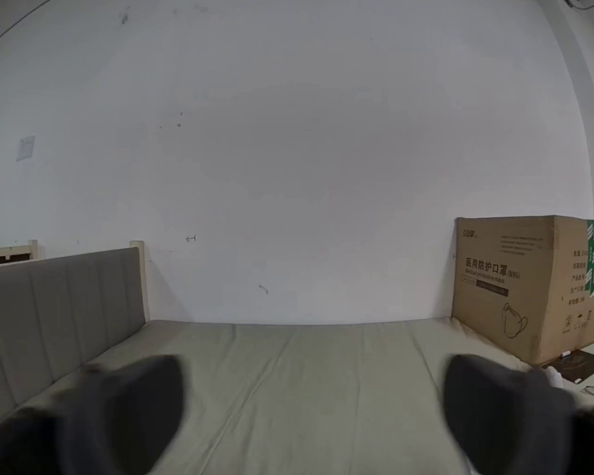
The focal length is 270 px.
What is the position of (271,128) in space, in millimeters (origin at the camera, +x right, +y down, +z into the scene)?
(-119, -494, 1145)

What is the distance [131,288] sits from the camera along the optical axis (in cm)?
101.9

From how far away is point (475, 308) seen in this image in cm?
96.9

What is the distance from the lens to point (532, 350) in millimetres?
593

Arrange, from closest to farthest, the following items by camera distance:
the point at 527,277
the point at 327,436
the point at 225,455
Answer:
1. the point at 225,455
2. the point at 327,436
3. the point at 527,277

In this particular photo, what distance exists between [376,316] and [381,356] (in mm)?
372

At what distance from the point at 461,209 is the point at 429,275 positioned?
1.226 ft

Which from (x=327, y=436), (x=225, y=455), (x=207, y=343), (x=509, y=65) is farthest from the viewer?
(x=509, y=65)

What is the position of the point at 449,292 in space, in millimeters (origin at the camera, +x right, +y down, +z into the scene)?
(760, 275, 1173)

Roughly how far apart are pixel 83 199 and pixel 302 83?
1.29 m

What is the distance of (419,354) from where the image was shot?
80.1 centimetres

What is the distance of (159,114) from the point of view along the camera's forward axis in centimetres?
113.8

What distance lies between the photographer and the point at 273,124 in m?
1.14

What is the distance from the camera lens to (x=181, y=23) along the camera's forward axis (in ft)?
3.67

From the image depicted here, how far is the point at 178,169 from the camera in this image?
114.8 centimetres

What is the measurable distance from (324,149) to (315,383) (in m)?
0.94

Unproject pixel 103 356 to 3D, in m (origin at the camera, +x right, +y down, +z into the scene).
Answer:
(-0.683, 0.412, 0.719)

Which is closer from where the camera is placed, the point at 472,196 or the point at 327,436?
the point at 327,436

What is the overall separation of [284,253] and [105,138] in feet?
3.75

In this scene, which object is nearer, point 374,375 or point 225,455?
point 225,455

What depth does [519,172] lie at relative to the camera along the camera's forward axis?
1139mm

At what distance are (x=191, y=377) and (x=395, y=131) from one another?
4.215ft
